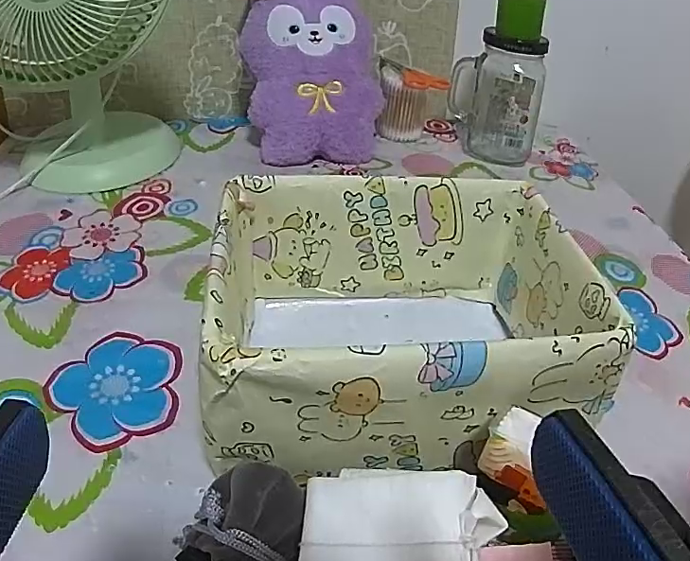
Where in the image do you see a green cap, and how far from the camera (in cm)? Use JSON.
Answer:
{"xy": [521, 14], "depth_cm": 52.9}

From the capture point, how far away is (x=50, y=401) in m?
0.308

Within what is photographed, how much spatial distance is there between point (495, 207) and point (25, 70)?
382 millimetres

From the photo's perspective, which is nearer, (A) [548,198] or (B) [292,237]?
(B) [292,237]

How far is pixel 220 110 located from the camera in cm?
67.2

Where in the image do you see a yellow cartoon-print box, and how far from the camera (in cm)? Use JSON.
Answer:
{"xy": [404, 392], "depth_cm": 23.3}

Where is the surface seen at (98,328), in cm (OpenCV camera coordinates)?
(-16.3, 3.4, 36.4)

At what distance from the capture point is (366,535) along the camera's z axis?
0.697ft

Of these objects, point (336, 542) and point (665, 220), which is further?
point (665, 220)

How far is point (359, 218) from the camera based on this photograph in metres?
0.356

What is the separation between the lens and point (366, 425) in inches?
9.72

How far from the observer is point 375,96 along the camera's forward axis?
1.904 ft

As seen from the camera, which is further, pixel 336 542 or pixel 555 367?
pixel 555 367

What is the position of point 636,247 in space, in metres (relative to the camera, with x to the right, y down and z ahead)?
(0.276, -0.027, 0.500)

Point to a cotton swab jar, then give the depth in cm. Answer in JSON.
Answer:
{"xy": [404, 108], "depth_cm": 62.5}

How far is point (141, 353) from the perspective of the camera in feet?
1.150

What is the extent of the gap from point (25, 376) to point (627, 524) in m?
0.342

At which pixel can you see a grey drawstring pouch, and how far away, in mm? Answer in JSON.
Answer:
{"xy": [243, 524], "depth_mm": 223}

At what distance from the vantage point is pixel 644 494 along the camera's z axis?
0.080 metres

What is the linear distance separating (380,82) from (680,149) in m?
0.532

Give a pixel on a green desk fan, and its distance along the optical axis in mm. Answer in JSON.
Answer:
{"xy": [54, 4], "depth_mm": 366}

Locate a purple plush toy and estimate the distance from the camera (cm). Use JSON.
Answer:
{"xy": [307, 70], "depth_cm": 54.3}

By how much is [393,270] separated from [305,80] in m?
0.260
